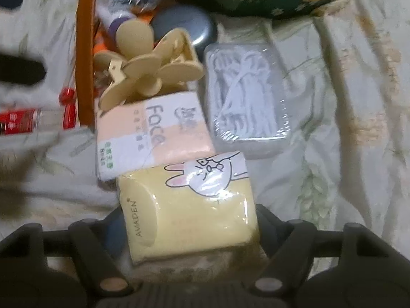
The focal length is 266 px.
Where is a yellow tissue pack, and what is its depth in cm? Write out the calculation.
Location: (187, 206)
Opposite edges: (124, 220), (253, 196)
Size in the image = √((253 − 124)² + (220 − 196)²) = 131 px
True size ≈ 6.2 cm
Distance from the camera = focal length × true size / size in the image = 266 × 6.2 / 131 = 12.6 cm
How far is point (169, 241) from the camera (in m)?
0.118
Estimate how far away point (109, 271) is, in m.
0.063
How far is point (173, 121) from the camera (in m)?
0.171
